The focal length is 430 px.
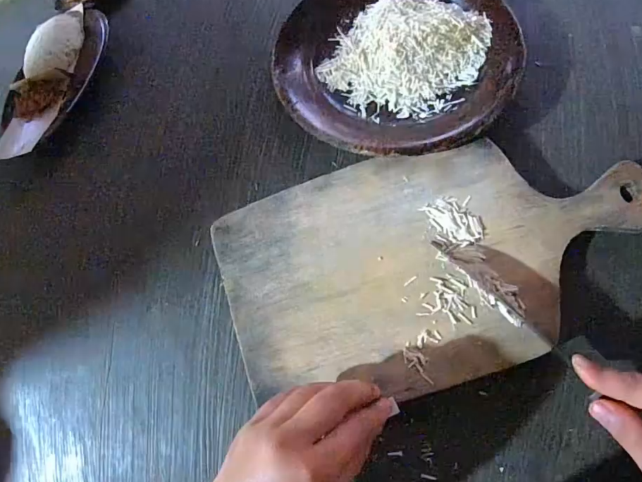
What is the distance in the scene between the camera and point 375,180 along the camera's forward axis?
0.29 metres

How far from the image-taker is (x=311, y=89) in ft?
1.06

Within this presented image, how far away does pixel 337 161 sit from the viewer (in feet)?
1.05

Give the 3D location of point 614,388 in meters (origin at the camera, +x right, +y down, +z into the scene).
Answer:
(0.167, 0.078, 0.194)

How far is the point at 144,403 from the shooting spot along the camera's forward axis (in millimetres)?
319

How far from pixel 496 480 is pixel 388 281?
158 millimetres

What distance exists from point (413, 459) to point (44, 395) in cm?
35.9

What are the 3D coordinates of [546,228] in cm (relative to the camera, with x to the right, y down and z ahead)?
(14.6, -1.2, 25.6)

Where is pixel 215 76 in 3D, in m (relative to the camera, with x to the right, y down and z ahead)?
(-0.095, -0.150, 0.363)

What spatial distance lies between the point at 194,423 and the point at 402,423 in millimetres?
161

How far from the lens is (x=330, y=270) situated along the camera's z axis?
11.29 inches

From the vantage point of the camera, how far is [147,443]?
12.30 inches

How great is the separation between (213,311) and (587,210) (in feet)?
0.92

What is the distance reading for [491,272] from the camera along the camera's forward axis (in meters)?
0.26

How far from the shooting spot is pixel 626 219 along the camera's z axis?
9.63 inches

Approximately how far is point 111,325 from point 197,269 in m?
0.10

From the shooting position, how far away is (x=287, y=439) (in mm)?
202

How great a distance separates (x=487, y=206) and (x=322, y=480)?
197mm
